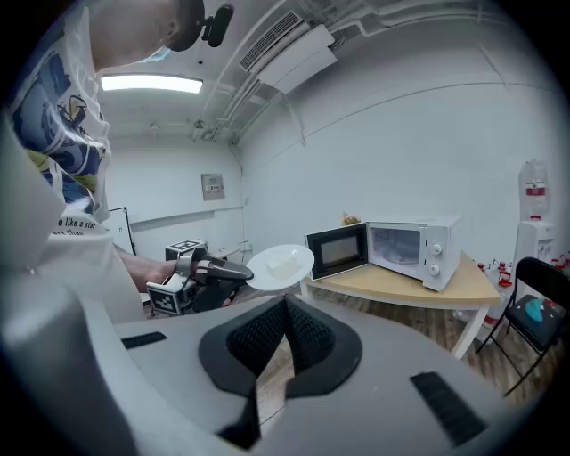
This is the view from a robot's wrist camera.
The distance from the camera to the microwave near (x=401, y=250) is 0.62 m.
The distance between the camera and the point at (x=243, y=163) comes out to 2.69 m.
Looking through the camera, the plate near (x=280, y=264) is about 0.26 m away.
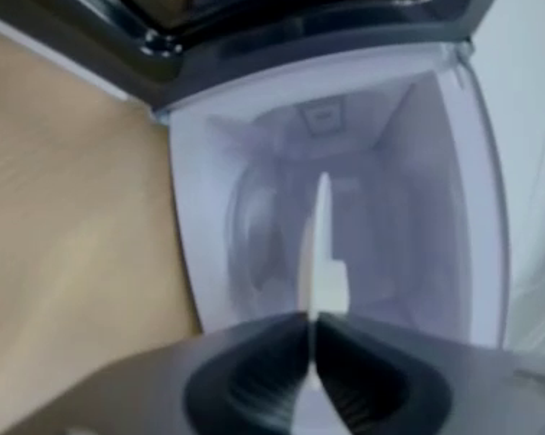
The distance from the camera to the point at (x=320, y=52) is 0.11 m.
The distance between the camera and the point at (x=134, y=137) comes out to 0.15 m.
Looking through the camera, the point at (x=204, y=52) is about 0.11 m away.
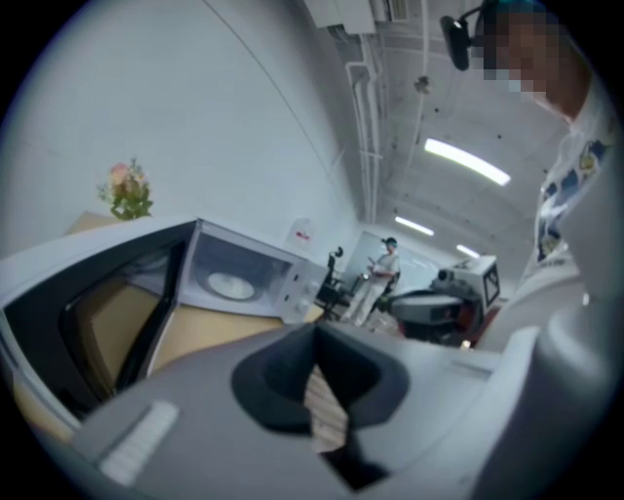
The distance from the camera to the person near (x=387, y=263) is 1.96 m.
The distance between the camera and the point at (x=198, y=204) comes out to 0.82 m.
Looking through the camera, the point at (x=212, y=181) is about 0.83 m away.
